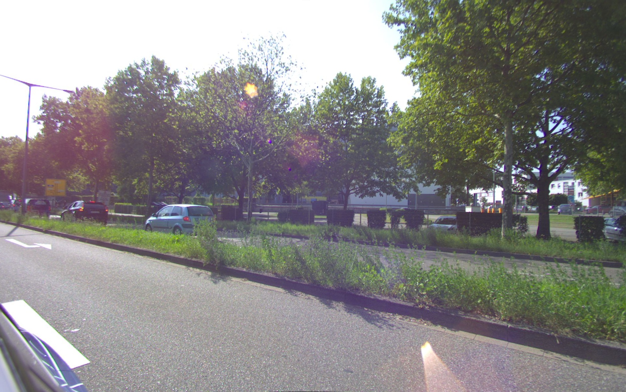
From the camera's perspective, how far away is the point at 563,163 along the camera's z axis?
20339mm

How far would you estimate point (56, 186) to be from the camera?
52.6 m

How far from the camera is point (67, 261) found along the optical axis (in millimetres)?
8200

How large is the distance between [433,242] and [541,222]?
1172cm

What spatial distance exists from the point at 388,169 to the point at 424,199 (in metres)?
56.1

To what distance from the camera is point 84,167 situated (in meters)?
36.6

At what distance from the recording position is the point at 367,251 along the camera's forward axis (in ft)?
36.9

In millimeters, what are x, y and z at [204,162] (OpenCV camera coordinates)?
(-9451, -2861, 29731)

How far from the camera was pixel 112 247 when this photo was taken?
10104mm

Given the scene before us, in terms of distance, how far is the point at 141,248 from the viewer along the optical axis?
30.5 feet

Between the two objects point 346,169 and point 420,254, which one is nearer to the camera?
point 420,254

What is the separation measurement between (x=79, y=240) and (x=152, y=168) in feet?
67.9

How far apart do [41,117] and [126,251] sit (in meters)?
39.1

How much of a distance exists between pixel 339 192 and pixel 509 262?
20226 millimetres

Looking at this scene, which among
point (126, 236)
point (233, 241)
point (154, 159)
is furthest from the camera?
point (154, 159)

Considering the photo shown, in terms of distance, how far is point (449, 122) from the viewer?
1414 cm

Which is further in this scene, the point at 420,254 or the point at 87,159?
the point at 87,159

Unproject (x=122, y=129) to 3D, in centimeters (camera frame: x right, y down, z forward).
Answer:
(-1611, -549, 2819)

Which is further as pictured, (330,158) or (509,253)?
(330,158)

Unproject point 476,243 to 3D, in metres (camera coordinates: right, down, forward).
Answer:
(6.09, 1.69, 11.77)

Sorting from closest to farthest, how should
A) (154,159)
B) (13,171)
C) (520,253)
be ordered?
(520,253)
(154,159)
(13,171)

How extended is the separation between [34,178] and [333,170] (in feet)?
198

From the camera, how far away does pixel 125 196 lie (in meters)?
67.4
